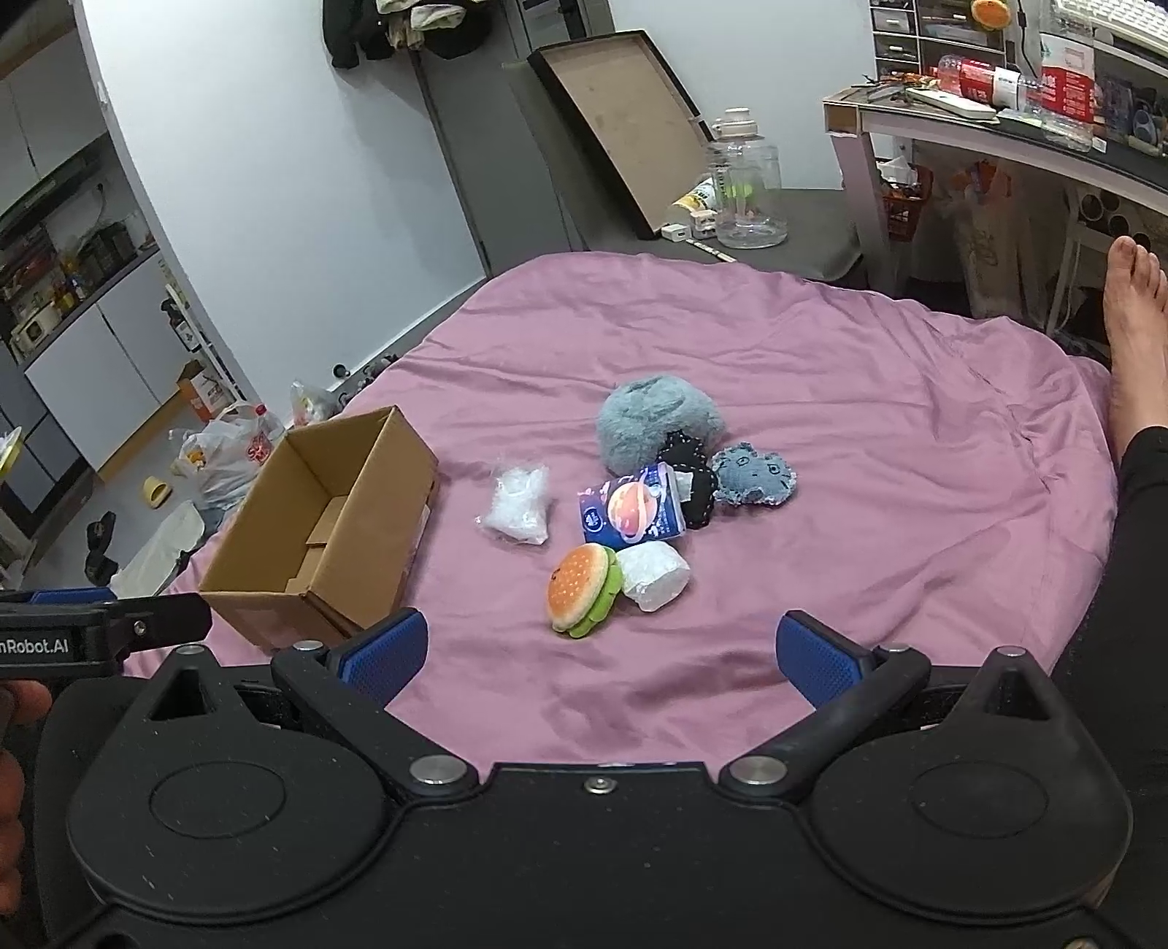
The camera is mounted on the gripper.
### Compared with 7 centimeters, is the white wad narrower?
Yes

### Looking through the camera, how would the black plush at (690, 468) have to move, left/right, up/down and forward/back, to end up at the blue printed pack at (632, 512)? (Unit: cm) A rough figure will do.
left by 4, then down by 3, then back by 2

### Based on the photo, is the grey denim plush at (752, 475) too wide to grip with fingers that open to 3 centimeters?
Yes

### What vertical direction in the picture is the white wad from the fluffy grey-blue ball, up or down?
down

